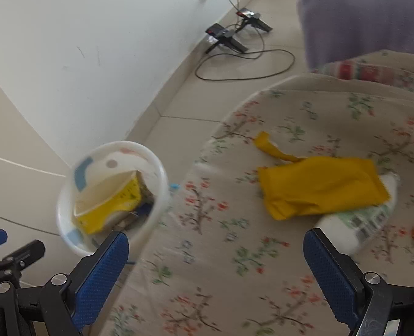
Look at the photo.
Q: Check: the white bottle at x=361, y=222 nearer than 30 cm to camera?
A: Yes.
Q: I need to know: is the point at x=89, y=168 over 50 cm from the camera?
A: No.
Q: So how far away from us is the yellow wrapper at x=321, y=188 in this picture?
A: ~19.0 cm.
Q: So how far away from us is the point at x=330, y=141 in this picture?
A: ~22.6 cm.
